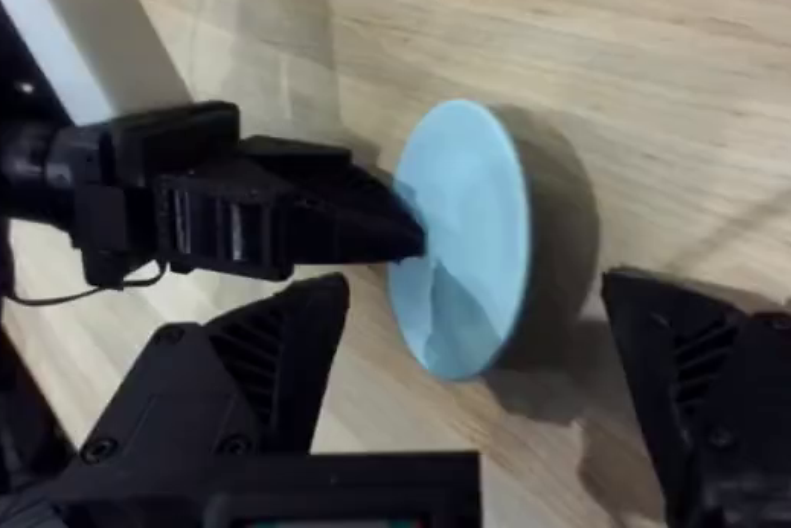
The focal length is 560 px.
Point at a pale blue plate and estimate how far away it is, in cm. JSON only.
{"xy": [459, 183], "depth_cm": 22.9}
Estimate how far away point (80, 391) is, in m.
0.559
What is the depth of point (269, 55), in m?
0.345
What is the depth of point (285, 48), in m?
0.335
